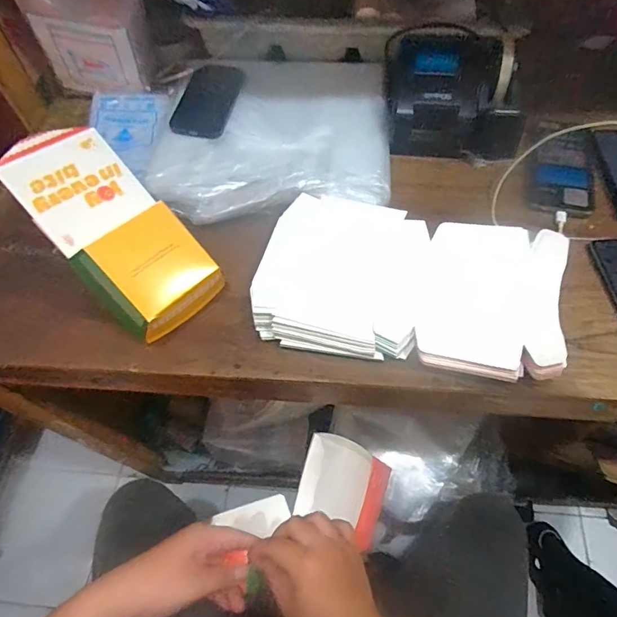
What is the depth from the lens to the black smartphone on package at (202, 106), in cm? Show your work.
Opposite edges: (223, 64), (192, 137)
Actual span across the view ≈ 11.5 cm
Span in pixels = √((223 − 192)² + (137 − 64)²) = 79 px
Focal length ≈ 430 px
Distance = focal length × actual span ÷ span in pixels = 430 × 11.5 ÷ 79 = 62.6 cm
